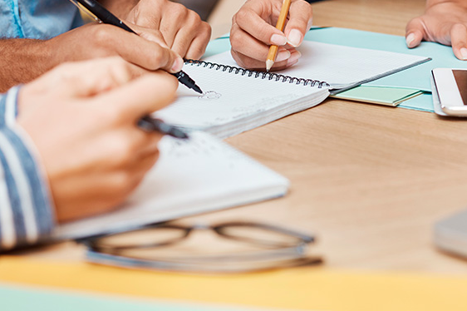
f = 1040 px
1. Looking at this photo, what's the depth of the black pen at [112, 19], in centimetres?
88.9 cm
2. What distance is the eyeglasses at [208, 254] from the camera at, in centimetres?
62.2 cm
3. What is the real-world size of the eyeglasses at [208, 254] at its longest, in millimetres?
145 mm
